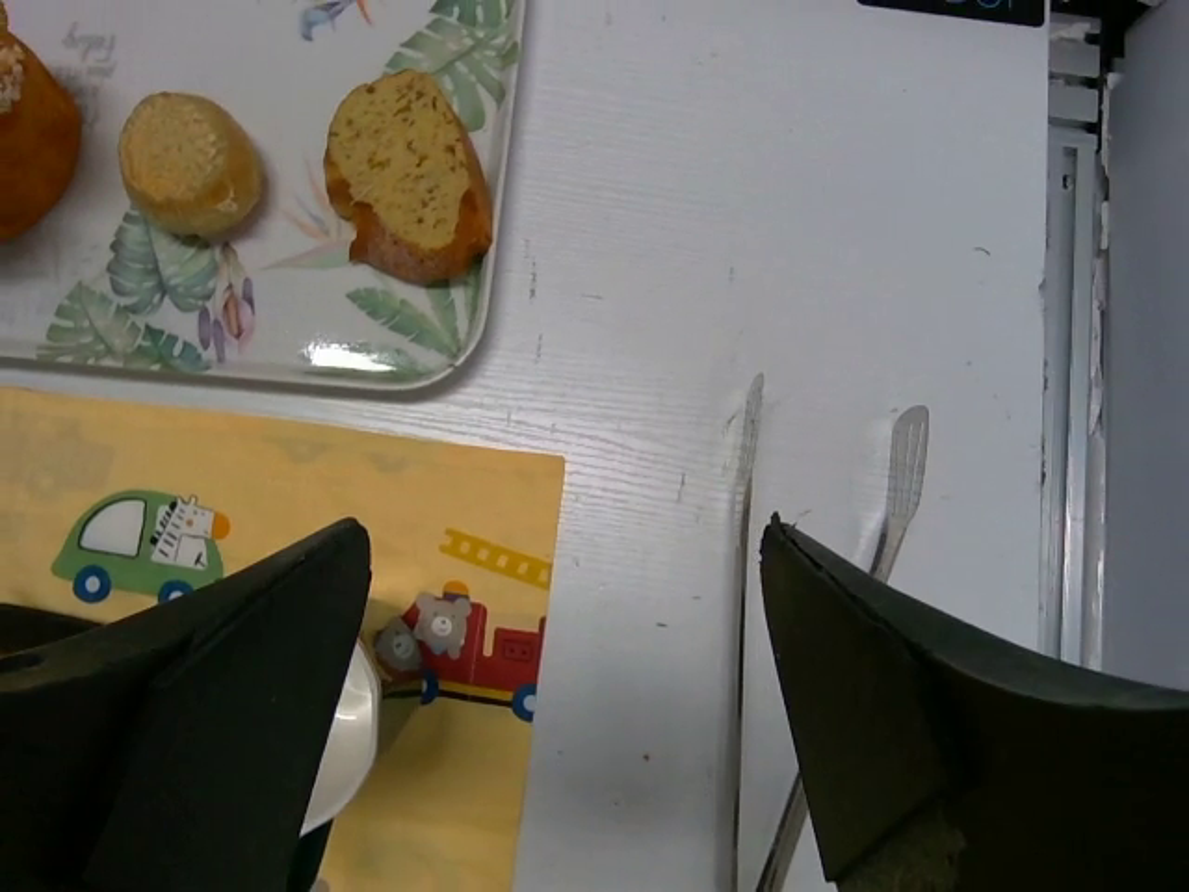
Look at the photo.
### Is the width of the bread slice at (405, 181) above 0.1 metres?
no

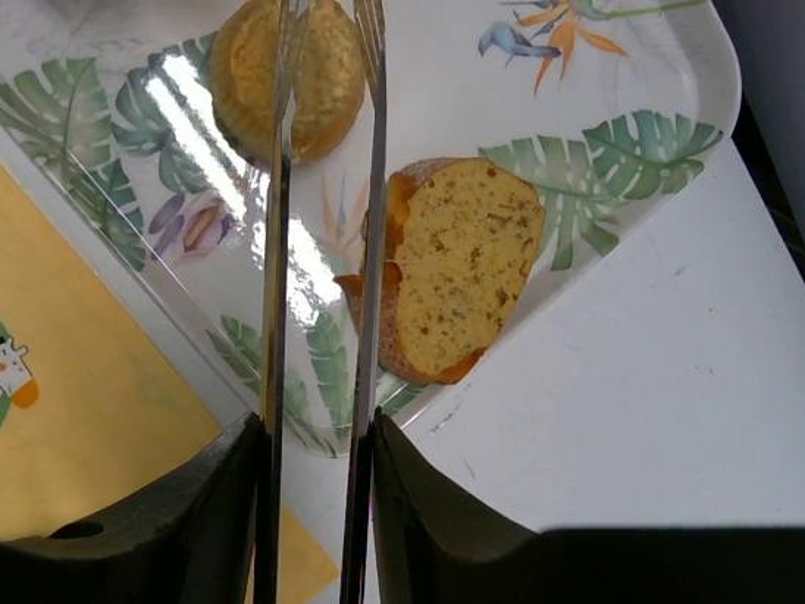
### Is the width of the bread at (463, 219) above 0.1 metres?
no

